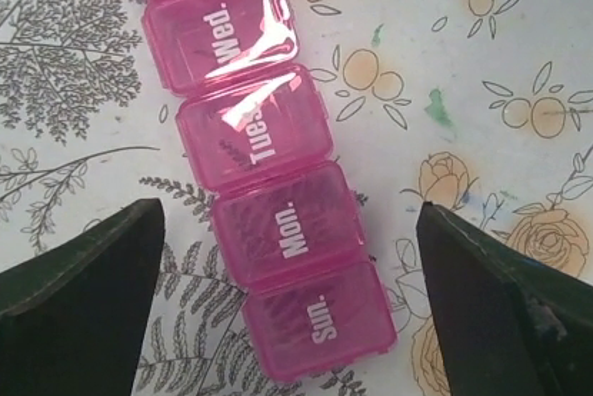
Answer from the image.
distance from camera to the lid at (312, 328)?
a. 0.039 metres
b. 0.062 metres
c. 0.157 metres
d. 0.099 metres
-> c.
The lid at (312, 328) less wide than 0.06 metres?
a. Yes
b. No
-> a.
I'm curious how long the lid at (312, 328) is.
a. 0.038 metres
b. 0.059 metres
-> a.
